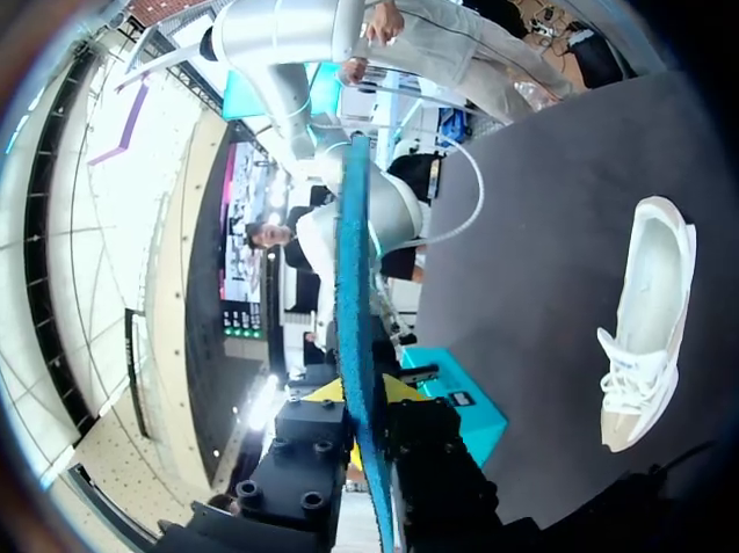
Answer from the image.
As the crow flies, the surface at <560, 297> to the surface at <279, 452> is 44 cm.
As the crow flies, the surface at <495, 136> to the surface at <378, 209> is 44 cm.
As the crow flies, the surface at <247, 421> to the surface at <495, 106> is 761 cm.
